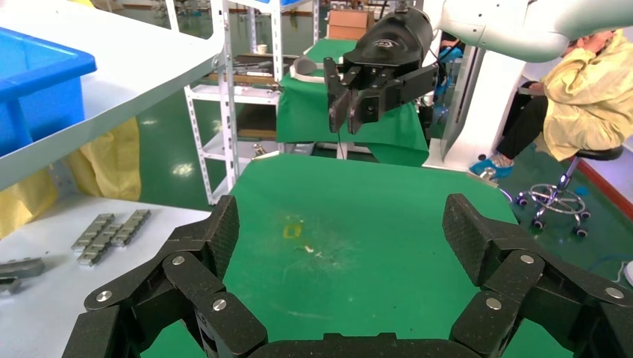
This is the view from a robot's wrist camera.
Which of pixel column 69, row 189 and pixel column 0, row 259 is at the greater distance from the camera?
pixel column 69, row 189
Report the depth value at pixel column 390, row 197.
approximately 74.8 centimeters
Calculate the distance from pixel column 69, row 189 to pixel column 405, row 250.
approximately 84.0 centimeters
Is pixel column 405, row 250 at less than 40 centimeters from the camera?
no
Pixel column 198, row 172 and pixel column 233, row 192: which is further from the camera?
pixel column 198, row 172
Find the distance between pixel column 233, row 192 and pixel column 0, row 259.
approximately 48.5 centimeters
